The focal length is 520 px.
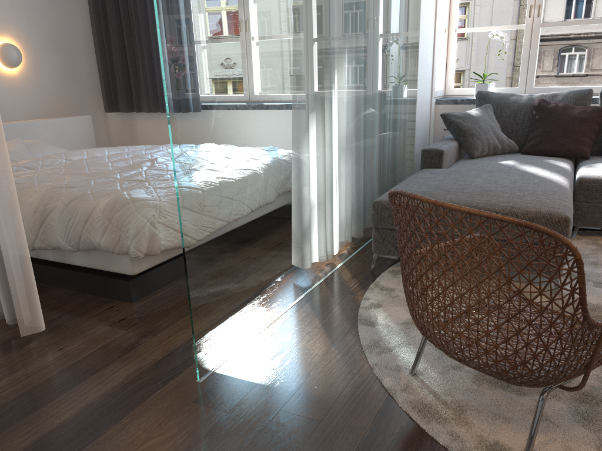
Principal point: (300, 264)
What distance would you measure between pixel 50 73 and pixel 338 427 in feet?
15.2

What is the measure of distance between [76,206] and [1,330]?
658 millimetres

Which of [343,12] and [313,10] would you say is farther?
[343,12]

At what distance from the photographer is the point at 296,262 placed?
2.49 m

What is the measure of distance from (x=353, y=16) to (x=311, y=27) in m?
0.51

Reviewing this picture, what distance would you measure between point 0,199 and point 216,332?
3.22 ft

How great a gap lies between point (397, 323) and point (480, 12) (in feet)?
202

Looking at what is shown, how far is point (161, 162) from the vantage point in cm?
328

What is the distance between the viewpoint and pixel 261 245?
7.14ft

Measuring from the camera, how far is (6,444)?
1.61 metres

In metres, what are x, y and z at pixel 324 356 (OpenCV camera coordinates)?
(0.09, 0.36, 2.05)

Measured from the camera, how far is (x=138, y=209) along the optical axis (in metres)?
2.43

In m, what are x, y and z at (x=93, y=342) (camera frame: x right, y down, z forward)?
(-0.89, 0.33, 2.22)

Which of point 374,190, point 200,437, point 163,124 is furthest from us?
point 163,124

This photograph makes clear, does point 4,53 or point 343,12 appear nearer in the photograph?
point 343,12

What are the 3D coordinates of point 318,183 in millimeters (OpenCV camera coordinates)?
(87, -406, 2600)

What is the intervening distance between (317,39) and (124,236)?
1.28 metres

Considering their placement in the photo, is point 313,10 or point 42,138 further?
point 42,138

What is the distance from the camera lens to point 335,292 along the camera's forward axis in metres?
2.64

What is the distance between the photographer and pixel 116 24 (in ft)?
15.9

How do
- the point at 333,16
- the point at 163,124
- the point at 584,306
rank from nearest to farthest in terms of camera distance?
1. the point at 584,306
2. the point at 333,16
3. the point at 163,124

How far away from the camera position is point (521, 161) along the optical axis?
356 cm

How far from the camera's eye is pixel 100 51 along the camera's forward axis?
5.02 metres
